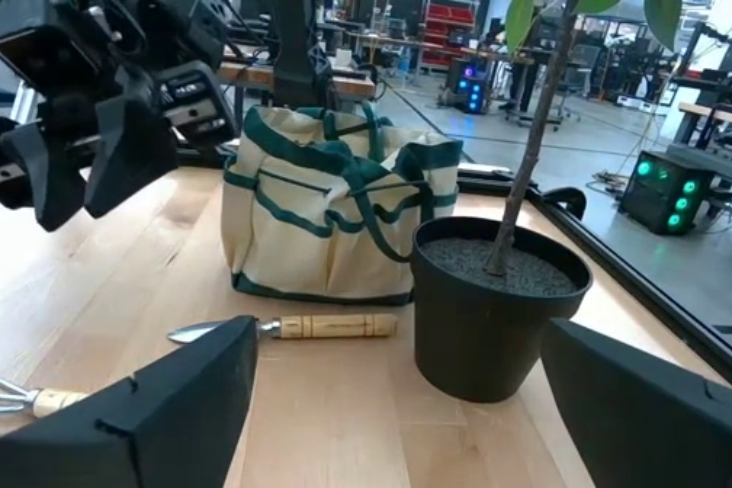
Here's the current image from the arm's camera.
I'm curious how wide the bag is.
Probably around 176 millimetres.
What's the camera depth reading for the bag?
Its depth is about 332 millimetres.
I want to know how far the black pot is from the camera.
I'd say 286 millimetres.
